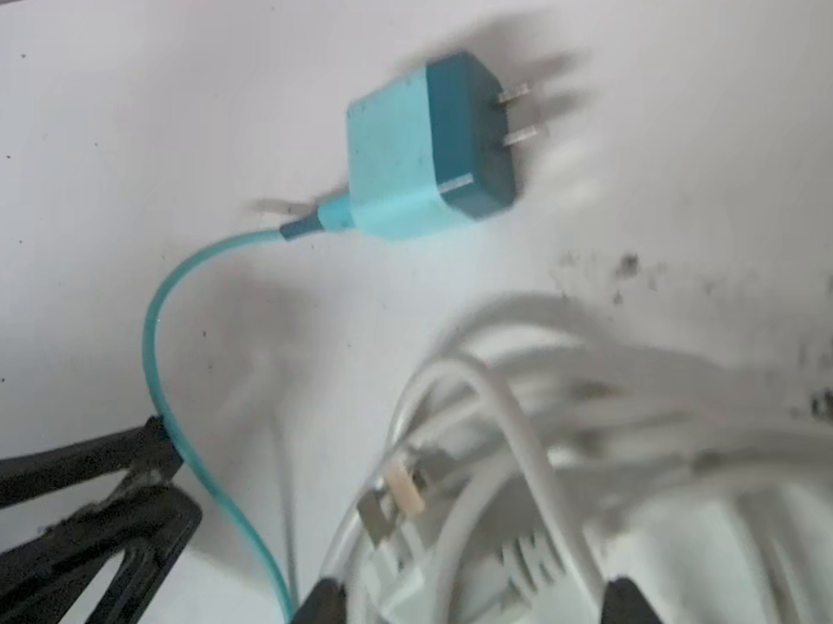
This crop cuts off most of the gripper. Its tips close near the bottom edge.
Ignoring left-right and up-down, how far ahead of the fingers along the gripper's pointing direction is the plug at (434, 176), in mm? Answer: Approximately 94 mm.
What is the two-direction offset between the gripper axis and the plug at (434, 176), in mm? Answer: 9 mm to the left, 37 mm up.
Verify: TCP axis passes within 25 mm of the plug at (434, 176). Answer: No.
